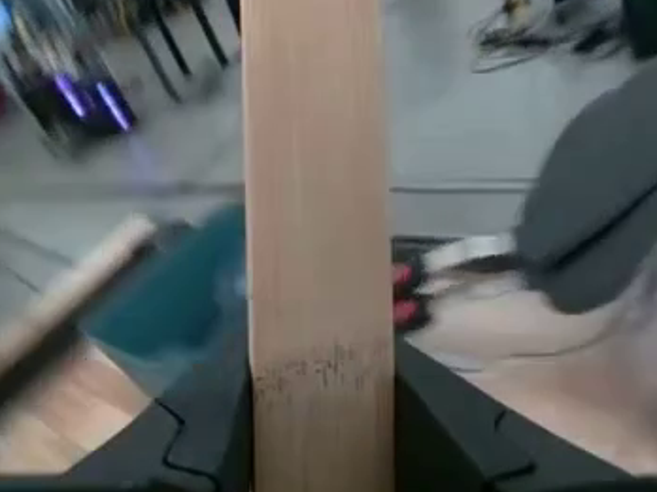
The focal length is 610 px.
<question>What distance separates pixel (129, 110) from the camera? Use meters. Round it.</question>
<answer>Estimated at 5.05 meters.</answer>
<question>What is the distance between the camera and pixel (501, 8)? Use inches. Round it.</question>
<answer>About 147 inches.</answer>
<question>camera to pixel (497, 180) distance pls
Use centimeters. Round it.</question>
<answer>About 231 centimeters.</answer>
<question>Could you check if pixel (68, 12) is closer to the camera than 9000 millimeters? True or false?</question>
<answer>true</answer>
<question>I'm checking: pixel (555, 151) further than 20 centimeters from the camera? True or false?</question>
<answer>true</answer>
